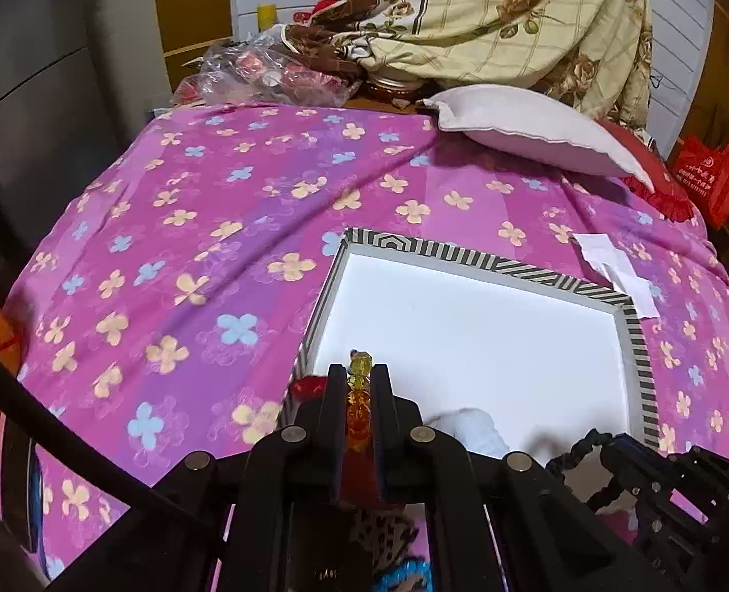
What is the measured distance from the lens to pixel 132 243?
1.068 ft

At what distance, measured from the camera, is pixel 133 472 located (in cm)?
17.6

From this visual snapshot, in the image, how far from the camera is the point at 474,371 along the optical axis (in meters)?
0.250

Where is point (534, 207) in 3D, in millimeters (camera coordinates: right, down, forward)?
(251, -129, 399)

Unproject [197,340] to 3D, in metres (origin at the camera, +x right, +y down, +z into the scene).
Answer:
(-0.152, 0.041, 0.254)

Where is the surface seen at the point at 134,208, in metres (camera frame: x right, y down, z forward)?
(-0.350, -0.133, 0.368)

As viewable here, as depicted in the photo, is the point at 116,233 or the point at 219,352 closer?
the point at 219,352

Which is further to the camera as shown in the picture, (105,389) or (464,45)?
(464,45)

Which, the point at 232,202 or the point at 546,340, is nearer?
the point at 546,340

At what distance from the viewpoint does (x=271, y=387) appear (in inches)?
9.34

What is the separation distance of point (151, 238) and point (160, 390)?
21.4 cm

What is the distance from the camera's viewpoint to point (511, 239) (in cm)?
35.2

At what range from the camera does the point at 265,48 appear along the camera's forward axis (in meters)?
0.602

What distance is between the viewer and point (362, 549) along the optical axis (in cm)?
15.7

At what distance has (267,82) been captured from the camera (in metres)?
0.623

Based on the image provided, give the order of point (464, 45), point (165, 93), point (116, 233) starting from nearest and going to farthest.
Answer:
point (116, 233)
point (464, 45)
point (165, 93)

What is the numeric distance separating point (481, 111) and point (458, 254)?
0.250 meters

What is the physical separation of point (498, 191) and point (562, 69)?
2.095 feet

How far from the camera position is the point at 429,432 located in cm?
8.0

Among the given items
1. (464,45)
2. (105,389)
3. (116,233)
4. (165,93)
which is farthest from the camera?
(165,93)

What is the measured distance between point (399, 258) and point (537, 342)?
16.1cm

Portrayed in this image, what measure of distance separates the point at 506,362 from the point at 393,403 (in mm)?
198

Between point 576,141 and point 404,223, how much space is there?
31.6cm
